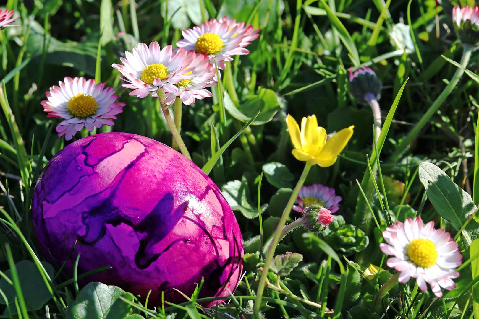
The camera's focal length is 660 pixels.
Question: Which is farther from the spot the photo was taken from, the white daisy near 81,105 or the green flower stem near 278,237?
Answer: Looks like the white daisy.

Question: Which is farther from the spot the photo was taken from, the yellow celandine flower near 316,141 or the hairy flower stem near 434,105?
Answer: Looks like the hairy flower stem.

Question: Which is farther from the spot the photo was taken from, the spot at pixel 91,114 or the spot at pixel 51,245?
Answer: Looks like the spot at pixel 91,114.

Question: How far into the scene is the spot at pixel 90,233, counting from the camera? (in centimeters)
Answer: Depth: 17.3 centimeters.

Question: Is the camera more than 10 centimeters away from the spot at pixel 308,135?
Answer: Yep.

